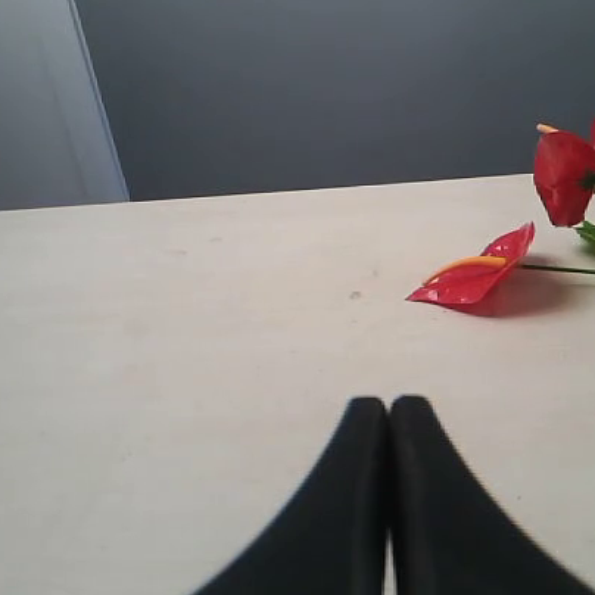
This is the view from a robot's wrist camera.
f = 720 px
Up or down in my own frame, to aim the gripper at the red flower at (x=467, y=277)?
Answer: down
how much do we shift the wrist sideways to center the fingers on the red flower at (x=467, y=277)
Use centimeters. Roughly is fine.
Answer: right: 6
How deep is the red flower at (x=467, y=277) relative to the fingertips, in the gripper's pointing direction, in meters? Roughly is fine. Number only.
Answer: 0.38
